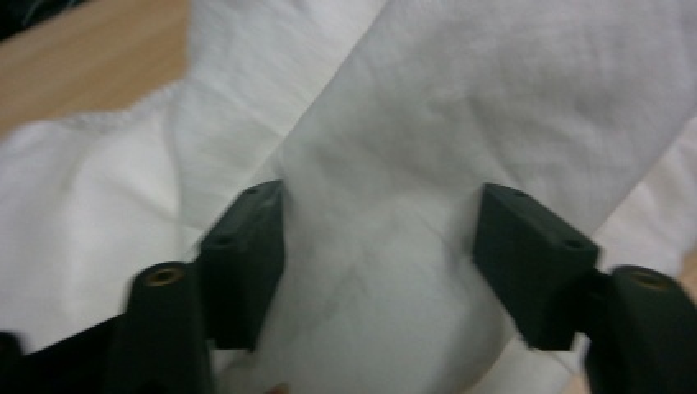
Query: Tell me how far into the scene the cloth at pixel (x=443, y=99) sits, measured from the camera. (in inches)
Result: ~5.5 inches.
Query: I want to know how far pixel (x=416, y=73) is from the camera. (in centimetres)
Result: ~14.2 centimetres.
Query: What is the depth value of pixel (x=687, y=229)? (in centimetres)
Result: ~15.3 centimetres.
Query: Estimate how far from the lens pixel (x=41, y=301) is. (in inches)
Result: ~6.9 inches.
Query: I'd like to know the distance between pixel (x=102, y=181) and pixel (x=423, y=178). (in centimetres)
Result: ~18.5 centimetres.
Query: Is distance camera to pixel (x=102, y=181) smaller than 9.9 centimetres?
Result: No.
